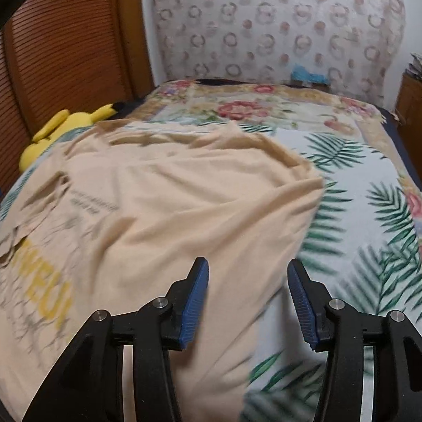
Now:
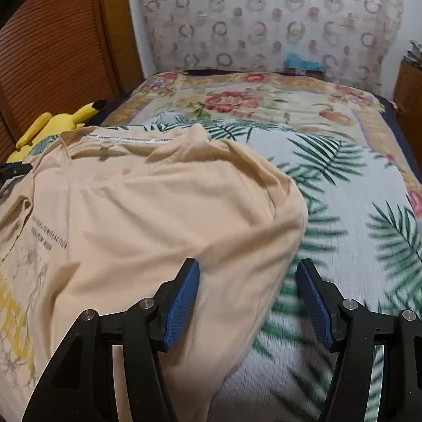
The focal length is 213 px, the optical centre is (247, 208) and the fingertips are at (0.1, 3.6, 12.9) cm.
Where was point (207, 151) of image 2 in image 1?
[244, 140]
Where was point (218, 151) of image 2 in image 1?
[252, 141]
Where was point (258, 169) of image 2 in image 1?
[285, 155]
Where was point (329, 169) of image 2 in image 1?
[336, 159]
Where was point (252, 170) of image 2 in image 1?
[279, 156]
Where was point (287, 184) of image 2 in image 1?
[307, 165]
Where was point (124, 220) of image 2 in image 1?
[176, 188]
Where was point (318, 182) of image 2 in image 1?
[328, 166]
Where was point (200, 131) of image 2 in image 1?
[235, 126]
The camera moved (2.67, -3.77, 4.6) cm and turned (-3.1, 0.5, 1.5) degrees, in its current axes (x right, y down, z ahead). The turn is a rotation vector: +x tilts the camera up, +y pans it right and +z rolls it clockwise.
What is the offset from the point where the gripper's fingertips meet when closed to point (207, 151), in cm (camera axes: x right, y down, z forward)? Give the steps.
Match in image 1: (244, 140)
Lens distortion: small
Without the rotation = (244, 140) rotated by (3.1, -0.5, -1.5) degrees = (240, 127)
Parallax in x = 240 − 207 = 33 px
Pixels from centre = 240 − 247 = -7 px
Depth = (focal length × move right − pixels from centre × move ahead) / parallax = (213 × 2.67 − (-7) × 4.6) / 33 = (568.71 − (-32.2)) / 33 = 600.91 / 33 = 18.2 cm
Right of the camera ≈ -3.5 cm
Down from the camera ≈ -5.1 cm
Offset = (right, down, depth) − fingertips = (-3.5, -5.1, 18.2) − (0.1, 3.6, 12.9) = (-3.6, -8.7, 5.3) cm
Would the fingertips close on that exact spot? no
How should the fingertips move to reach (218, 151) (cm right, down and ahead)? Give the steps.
Match in image 1: (252, 141)
Lens distortion: small
Without the rotation = (252, 141) rotated by (3.1, -0.5, -1.5) degrees = (248, 128)
Parallax in x = 248 − 218 = 30 px
Pixels from centre = 248 − 247 = 1 px
Depth = (focal length × move right − pixels from centre × move ahead) / parallax = (213 × 2.67 − 1 × 4.6) / 30 = (568.71 − 4.6) / 30 = 564.11 / 30 = 18.8 cm
Right of the camera ≈ -2.6 cm
Down from the camera ≈ -5.2 cm
Offset = (right, down, depth) − fingertips = (-2.6, -5.2, 18.8) − (0.1, 3.6, 12.9) = (-2.7, -8.8, 5.9) cm
Would the fingertips close on that exact spot? no
